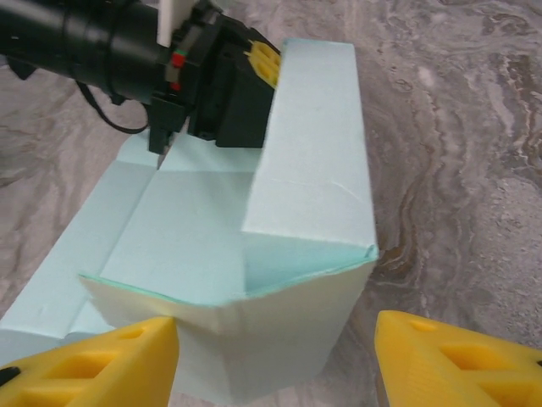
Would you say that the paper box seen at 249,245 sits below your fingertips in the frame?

No.

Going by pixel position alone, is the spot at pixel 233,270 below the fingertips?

No.

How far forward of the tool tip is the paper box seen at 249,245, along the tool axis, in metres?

Approx. 0.014 metres.

